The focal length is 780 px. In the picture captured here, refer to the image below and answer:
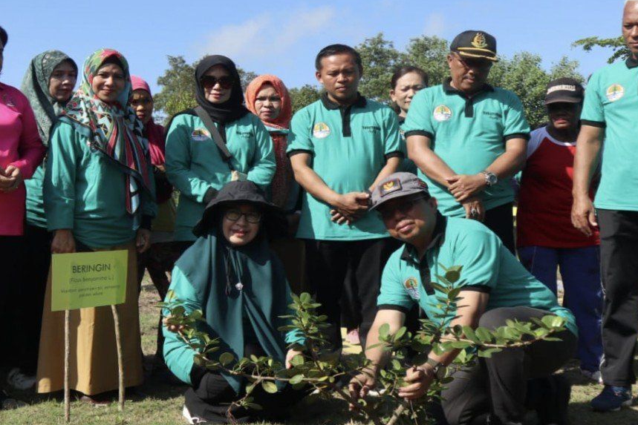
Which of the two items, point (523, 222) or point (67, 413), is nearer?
point (67, 413)

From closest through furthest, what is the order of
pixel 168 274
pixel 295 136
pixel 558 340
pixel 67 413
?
pixel 558 340 → pixel 67 413 → pixel 295 136 → pixel 168 274

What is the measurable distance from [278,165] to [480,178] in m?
1.69

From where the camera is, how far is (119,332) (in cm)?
472

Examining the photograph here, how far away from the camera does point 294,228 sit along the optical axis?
5779 millimetres

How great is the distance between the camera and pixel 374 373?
3468mm

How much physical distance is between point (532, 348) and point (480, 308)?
1.42 feet

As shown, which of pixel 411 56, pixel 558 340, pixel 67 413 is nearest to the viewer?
pixel 558 340

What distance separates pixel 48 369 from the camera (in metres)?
4.87

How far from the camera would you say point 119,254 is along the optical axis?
4.68 meters

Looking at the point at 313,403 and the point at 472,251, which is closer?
the point at 472,251

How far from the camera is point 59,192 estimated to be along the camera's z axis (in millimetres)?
4744

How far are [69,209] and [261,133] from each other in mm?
1390

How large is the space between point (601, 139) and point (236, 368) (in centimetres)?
265

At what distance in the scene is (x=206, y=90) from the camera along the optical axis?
534cm

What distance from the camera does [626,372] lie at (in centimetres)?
459

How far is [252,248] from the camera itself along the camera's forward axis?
15.0 feet

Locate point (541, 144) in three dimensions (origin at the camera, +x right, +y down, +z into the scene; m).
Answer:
(1.59, -0.49, 5.63)

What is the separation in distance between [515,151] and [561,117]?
92 centimetres

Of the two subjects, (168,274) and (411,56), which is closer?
(168,274)

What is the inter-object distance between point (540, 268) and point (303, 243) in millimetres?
1723

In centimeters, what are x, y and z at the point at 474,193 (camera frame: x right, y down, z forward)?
(94, -11, 471)

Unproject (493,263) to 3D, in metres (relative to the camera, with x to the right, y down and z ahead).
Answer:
(0.81, 0.24, 3.66)
